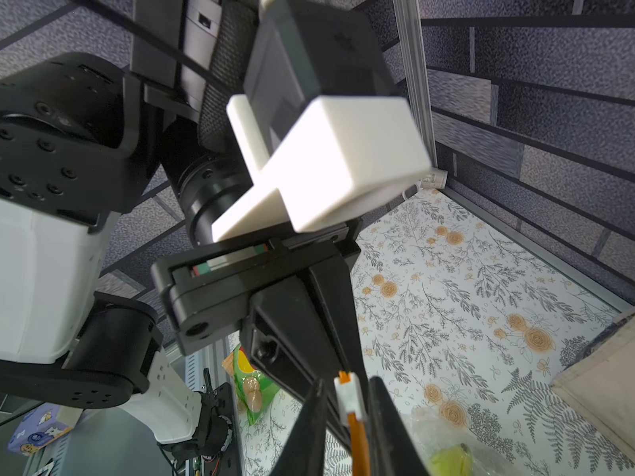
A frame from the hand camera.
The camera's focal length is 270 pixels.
Is the spot at column 336, row 35 further away from the camera than the spot at column 532, row 273?
A: No B: Yes
Answer: A
Estimate how far the spot at column 336, row 35 lies from the spot at column 125, row 159 in the physical scene.
A: 3 centimeters B: 13 centimeters C: 1 centimeter D: 6 centimeters
Answer: B
Between the spot at column 423, row 38 and the spot at column 300, row 73, what's the distance?
A: 196 centimeters B: 66 centimeters C: 114 centimeters D: 38 centimeters
Answer: B
